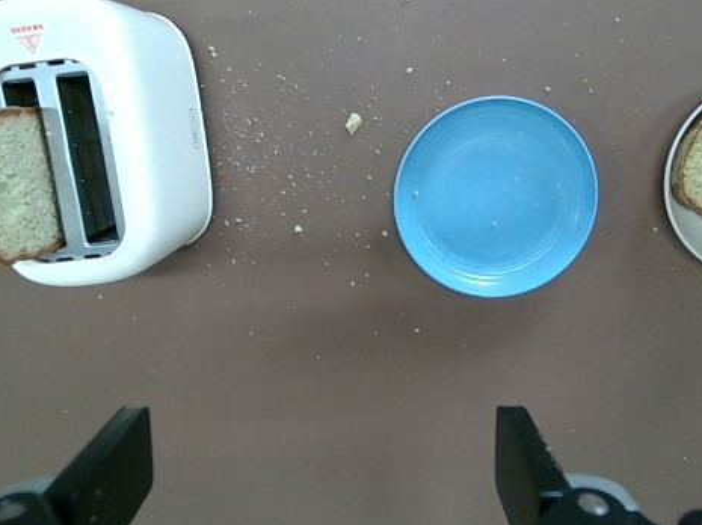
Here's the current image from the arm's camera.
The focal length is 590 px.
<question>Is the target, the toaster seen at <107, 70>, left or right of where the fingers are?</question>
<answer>Left, that's it.</answer>
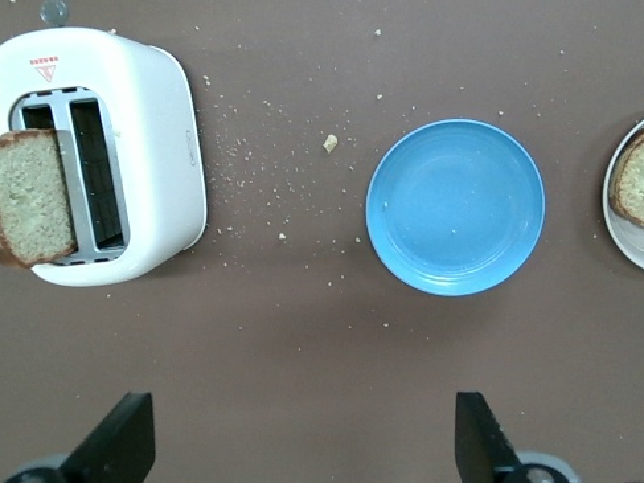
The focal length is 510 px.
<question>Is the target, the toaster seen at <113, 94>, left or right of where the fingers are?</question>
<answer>Left, that's it.</answer>
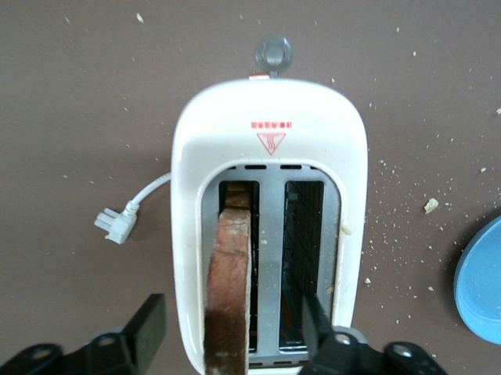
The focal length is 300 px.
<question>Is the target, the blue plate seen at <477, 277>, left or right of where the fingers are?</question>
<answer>Right, that's it.</answer>
